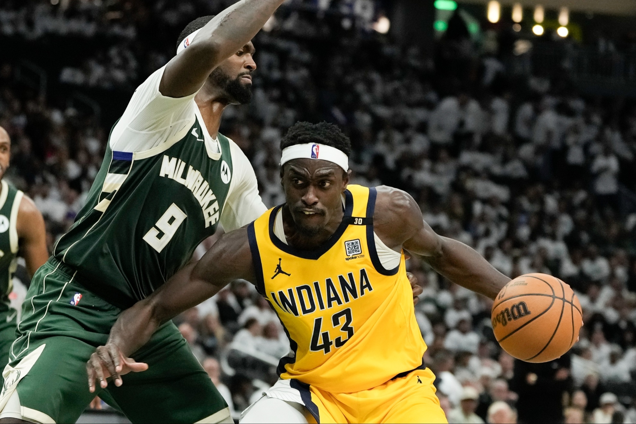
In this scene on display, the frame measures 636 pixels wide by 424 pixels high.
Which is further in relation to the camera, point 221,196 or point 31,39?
point 31,39

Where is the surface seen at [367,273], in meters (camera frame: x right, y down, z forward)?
(0.22, 0.28, 3.48)

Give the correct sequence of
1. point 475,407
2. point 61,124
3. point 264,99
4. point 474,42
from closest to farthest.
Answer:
point 475,407
point 61,124
point 264,99
point 474,42

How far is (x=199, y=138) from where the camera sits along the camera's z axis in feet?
12.1

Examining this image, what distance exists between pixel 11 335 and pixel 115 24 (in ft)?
41.5

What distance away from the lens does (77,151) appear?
40.9 ft

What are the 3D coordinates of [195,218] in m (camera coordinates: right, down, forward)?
(-0.59, 0.03, 3.70)

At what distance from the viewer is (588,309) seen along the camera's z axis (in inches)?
520

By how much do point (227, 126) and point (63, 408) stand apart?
1162 cm

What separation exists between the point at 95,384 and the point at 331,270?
114 cm

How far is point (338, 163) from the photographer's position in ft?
11.4

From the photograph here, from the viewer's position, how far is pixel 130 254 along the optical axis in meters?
3.56

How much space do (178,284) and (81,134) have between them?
33.0ft

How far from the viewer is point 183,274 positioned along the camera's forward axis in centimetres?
356

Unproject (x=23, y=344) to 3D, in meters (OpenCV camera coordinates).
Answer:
(-1.32, 0.60, 3.47)

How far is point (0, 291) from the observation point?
468 centimetres

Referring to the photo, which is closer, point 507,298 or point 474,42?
point 507,298

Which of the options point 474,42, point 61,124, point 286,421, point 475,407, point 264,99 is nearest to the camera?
point 286,421

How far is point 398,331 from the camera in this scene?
3525 mm

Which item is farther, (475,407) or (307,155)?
(475,407)

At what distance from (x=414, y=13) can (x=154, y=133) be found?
1882 centimetres

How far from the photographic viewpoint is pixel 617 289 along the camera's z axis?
45.6 feet

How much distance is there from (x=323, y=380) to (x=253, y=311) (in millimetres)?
6557
